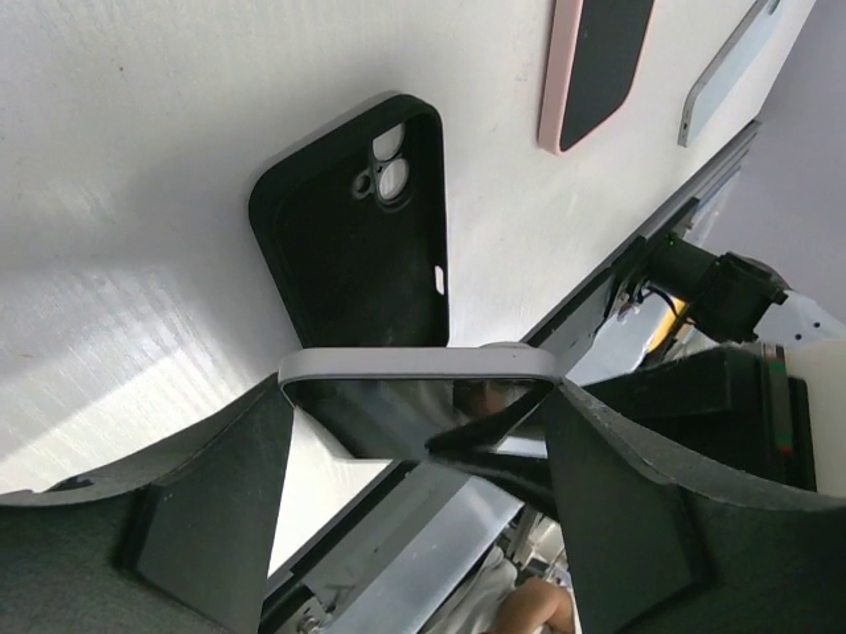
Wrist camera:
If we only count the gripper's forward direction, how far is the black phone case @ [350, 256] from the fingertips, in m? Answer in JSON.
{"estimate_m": 0.063}
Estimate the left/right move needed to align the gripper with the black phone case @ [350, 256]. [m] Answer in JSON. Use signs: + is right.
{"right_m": -0.027}
